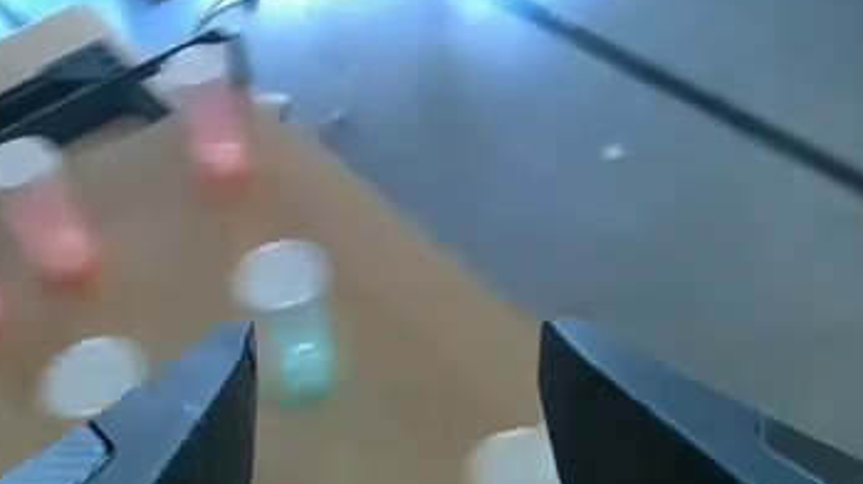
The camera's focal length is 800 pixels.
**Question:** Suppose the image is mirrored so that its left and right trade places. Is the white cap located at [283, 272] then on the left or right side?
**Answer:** Right.

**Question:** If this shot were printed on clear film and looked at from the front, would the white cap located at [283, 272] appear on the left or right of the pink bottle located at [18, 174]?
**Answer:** Right.

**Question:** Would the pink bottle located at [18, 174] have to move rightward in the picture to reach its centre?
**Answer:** Yes.

